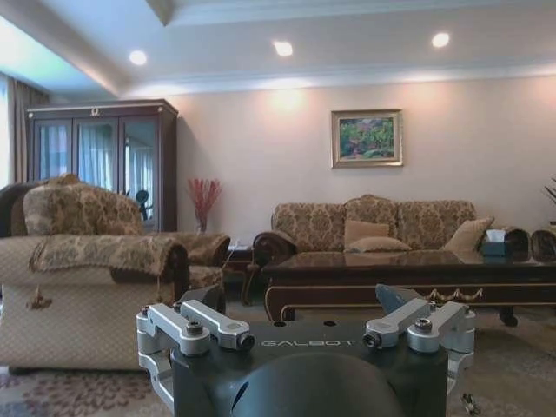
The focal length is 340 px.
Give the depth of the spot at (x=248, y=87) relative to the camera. Around 158.9 in.
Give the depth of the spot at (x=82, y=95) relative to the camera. Around 160.3 in.
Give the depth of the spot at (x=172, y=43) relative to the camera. Around 133.4 in.
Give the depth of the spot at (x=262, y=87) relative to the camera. Around 158.4 in.
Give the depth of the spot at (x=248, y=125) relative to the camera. Around 157.9 in.
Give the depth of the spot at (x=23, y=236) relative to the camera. Around 66.6 in.
